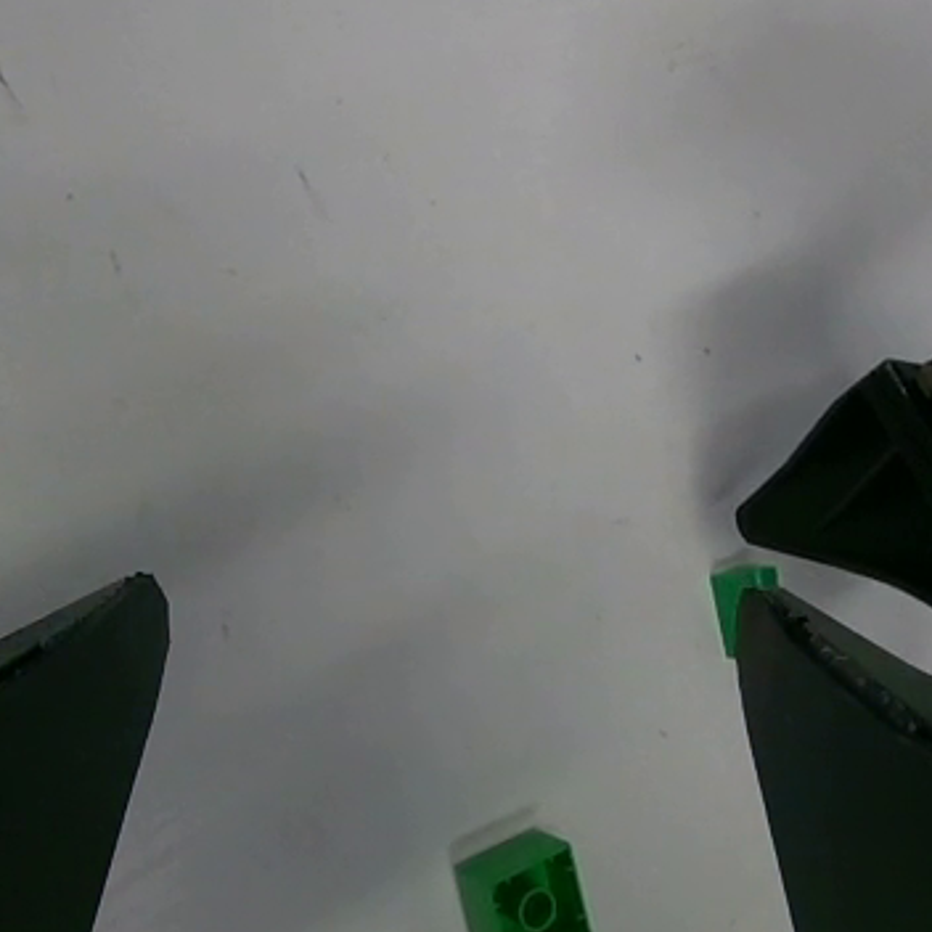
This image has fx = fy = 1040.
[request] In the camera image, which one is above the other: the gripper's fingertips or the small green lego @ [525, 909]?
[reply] the gripper's fingertips
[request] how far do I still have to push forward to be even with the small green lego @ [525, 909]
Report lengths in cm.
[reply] approx. 2.0 centimetres
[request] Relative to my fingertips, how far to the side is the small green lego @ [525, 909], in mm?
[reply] right: 17 millimetres
